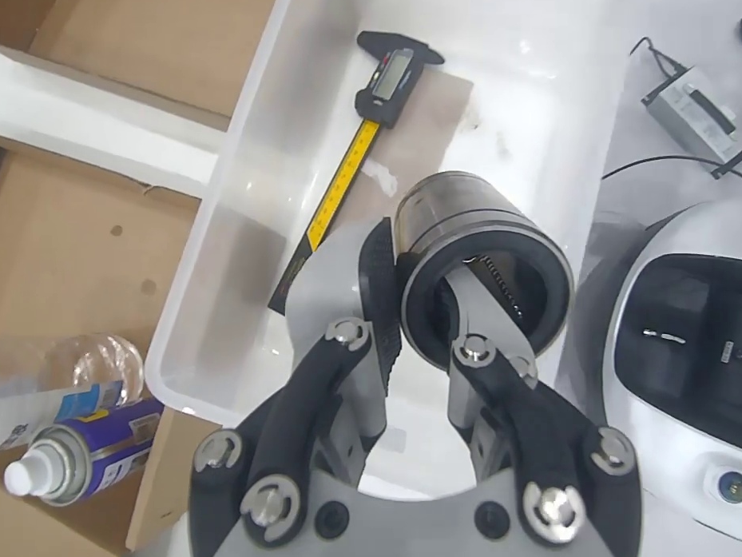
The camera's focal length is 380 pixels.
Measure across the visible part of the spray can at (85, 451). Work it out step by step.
Actual span: about 4.2 cm
Edges: (73, 418), (101, 490)
Span in pixels = sqrt((101 - 73)^2 + (490 - 418)^2) = 77 px
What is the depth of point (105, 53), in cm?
33.6
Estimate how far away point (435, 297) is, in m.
0.12
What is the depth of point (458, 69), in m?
0.30
